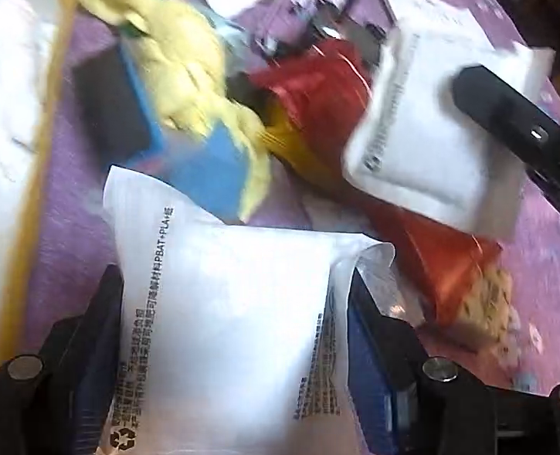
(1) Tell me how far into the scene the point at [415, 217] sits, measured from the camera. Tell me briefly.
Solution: The distance from the camera to the point at [415, 217] is 24.1 centimetres.
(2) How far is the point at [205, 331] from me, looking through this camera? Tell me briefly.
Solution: The point at [205, 331] appears at a camera distance of 10.3 centimetres.
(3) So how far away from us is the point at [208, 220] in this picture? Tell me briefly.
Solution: The z-distance from the camera to the point at [208, 220] is 10.6 centimetres.
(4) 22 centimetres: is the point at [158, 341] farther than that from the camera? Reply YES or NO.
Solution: NO
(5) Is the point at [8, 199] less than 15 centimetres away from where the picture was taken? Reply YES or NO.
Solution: NO
